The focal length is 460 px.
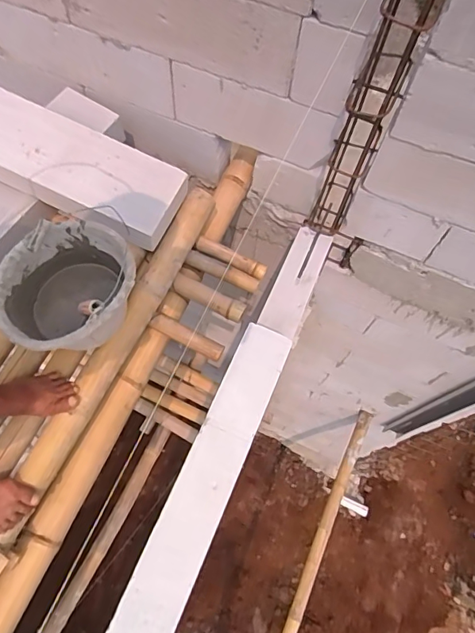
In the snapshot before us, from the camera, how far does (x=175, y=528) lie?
82.9cm

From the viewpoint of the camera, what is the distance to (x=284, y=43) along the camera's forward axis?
0.94 meters

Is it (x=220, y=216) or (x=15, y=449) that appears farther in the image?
(x=220, y=216)

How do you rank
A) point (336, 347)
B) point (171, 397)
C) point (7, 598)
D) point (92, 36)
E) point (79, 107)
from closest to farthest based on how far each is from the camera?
point (7, 598) < point (92, 36) < point (79, 107) < point (336, 347) < point (171, 397)

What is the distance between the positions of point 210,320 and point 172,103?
1.37 metres

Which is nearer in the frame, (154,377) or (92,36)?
(92,36)

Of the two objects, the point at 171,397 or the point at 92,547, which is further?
the point at 171,397

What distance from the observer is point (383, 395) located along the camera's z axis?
2.33 meters

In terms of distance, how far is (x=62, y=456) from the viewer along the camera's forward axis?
987mm

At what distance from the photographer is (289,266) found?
1299 mm

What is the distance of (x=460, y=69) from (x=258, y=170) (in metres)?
0.61

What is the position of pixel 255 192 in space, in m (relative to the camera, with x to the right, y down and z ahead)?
(0.053, -0.385, 1.413)

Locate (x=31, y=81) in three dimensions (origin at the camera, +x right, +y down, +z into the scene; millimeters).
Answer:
(-653, -744, 1393)

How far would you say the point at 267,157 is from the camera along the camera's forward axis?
49.31 inches

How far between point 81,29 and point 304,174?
699mm

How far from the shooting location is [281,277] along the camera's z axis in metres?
1.29

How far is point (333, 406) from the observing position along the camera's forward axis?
2.81m

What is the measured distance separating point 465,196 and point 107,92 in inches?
39.56

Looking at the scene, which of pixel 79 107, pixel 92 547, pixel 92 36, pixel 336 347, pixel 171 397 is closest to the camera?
pixel 92 36

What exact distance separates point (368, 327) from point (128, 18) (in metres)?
1.31

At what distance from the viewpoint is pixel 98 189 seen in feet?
3.55

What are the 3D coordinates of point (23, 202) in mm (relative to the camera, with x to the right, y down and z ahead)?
(-555, -296, 1158)

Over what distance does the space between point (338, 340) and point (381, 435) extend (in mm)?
1000
